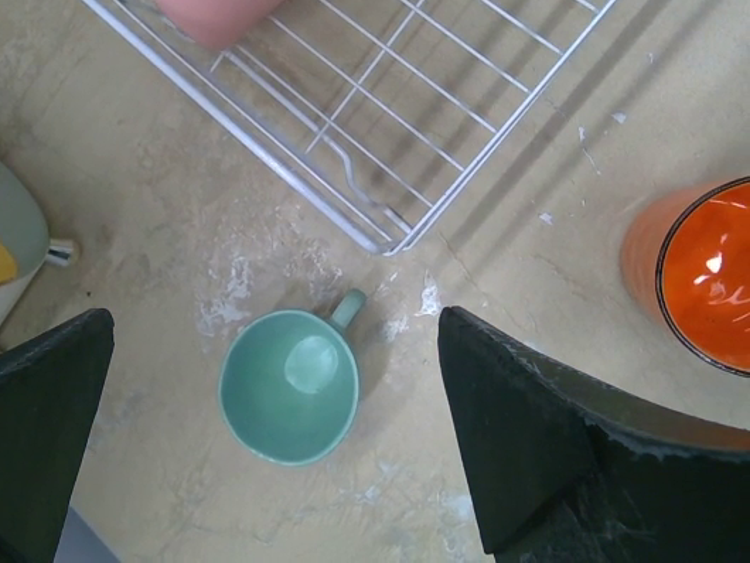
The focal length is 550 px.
How far must the arm move sideways so the gripper is aligned with the orange mug at [694, 275]? Round it.
9in right
How far should the end effector advance along its axis to be level with the orange mug at [694, 275]? Round it.
4in
how much further forward from fingertips to the teal-green mug at [287, 388]
Round it.
4in
